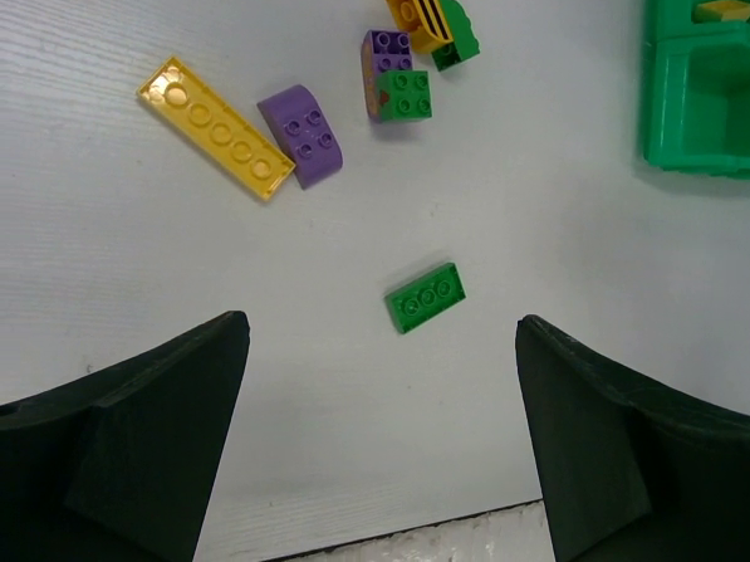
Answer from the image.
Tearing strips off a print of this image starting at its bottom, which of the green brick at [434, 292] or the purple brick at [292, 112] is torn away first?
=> The green brick.
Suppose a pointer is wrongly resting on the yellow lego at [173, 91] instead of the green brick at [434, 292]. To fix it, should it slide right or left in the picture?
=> Right.
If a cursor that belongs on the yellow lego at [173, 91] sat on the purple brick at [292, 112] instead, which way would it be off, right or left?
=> Right.
